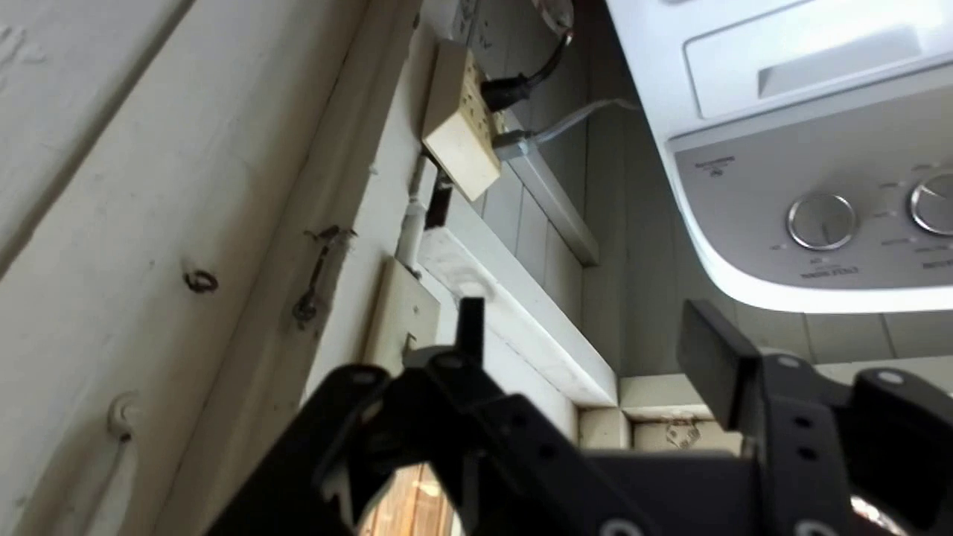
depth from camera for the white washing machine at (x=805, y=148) 0.490 m
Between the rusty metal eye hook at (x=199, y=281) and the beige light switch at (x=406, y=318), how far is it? 0.127 m
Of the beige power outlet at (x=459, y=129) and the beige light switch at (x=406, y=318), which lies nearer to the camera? The beige light switch
